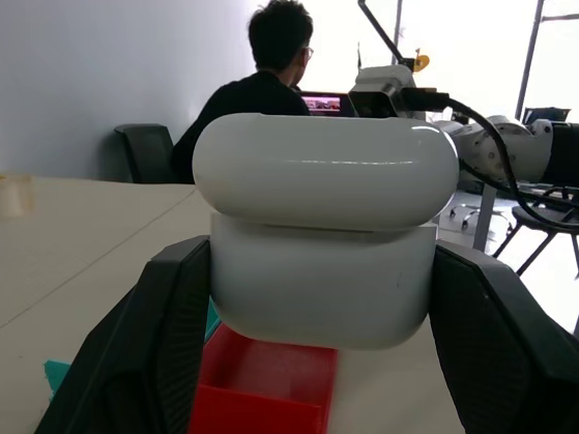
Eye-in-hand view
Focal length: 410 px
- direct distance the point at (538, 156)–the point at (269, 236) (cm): 35.3
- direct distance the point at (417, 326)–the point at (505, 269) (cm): 2.4
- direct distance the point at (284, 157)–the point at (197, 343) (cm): 4.1
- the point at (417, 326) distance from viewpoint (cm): 9.1
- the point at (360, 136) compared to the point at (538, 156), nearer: point at (360, 136)
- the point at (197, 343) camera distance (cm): 8.2
